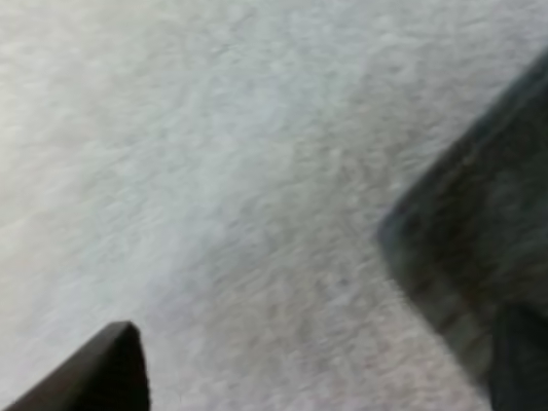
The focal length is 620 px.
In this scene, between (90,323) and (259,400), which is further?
(90,323)

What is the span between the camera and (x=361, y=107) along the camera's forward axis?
0.629 feet

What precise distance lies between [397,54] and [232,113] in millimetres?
61

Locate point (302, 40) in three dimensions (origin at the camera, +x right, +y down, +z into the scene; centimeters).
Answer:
(0.9, -5.3, 20.2)

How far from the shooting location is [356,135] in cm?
19.3

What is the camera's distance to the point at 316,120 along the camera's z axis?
0.200 metres

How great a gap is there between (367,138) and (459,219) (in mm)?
37

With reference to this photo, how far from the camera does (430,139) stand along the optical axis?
0.594 feet

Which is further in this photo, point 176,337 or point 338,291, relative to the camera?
point 176,337

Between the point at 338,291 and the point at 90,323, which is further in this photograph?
the point at 90,323

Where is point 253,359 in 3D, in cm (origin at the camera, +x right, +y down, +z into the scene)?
(-0.7, 5.3, 21.6)

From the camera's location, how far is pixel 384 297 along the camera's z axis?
190 mm

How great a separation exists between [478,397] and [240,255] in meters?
0.089

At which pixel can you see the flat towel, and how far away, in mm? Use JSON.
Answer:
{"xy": [511, 221], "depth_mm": 171}

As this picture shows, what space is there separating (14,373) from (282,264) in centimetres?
14.8

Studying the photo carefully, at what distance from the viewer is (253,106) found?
0.696ft

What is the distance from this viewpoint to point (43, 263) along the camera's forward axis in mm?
269

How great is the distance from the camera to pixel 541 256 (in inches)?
6.57
